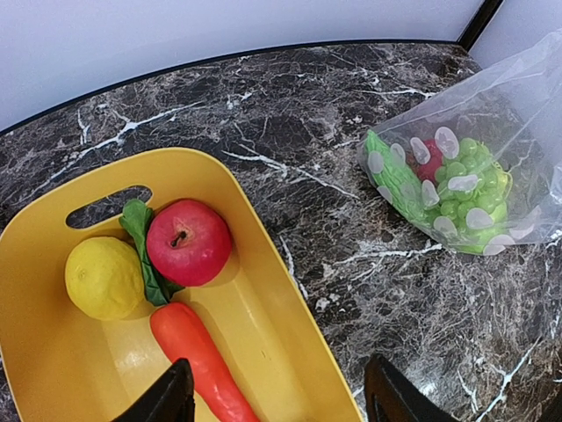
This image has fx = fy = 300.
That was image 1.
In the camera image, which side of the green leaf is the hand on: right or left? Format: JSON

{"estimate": "right"}

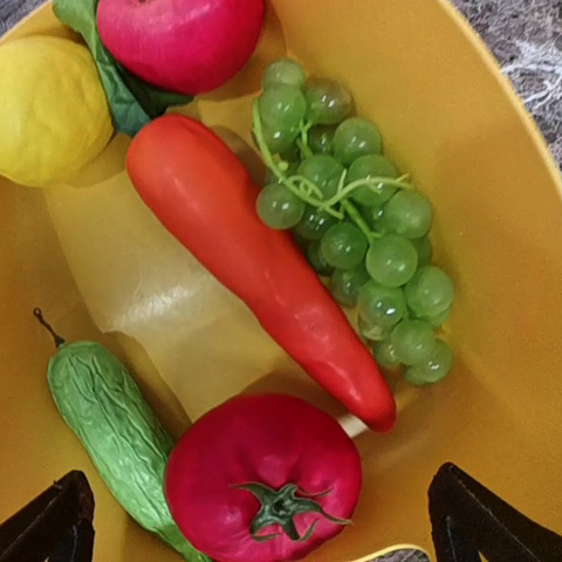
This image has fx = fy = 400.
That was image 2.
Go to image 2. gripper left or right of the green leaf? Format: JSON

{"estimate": "right"}

